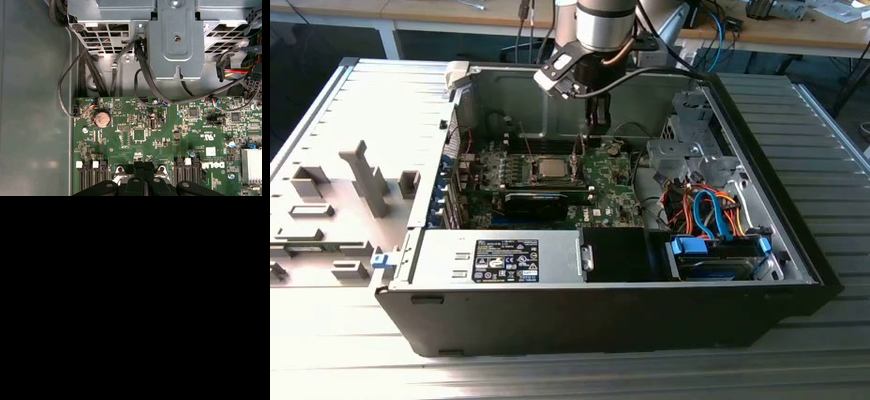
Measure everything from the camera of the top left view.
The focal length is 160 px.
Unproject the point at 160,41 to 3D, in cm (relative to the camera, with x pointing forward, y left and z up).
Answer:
(14.1, -2.5, 5.1)

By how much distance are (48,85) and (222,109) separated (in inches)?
8.08

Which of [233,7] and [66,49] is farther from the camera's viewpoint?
[66,49]

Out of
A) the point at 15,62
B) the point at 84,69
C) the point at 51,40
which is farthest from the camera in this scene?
the point at 84,69

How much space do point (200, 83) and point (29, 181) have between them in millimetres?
231

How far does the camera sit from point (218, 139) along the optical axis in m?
0.218

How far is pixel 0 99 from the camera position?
9.9 cm

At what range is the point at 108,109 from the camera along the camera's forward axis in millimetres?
219

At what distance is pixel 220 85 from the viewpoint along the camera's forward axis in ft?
0.773

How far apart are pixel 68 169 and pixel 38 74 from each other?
13.0cm

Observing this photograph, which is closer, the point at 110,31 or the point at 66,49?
the point at 110,31

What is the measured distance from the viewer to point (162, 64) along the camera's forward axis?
140 millimetres

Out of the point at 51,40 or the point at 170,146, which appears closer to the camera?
the point at 51,40

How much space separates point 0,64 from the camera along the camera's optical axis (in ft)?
0.326

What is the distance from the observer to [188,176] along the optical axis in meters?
0.210

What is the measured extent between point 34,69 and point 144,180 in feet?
0.411

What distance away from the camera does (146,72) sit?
148 millimetres

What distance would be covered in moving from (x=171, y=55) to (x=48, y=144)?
0.144m

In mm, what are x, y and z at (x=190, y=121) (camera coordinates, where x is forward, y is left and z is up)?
(219, -81, -29)

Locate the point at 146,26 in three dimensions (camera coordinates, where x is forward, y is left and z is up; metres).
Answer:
(0.150, -0.015, 0.069)

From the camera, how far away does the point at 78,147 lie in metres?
0.216

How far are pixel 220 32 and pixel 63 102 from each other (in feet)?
0.627

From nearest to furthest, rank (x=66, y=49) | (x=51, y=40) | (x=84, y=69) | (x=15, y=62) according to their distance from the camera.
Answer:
(x=15, y=62)
(x=51, y=40)
(x=66, y=49)
(x=84, y=69)
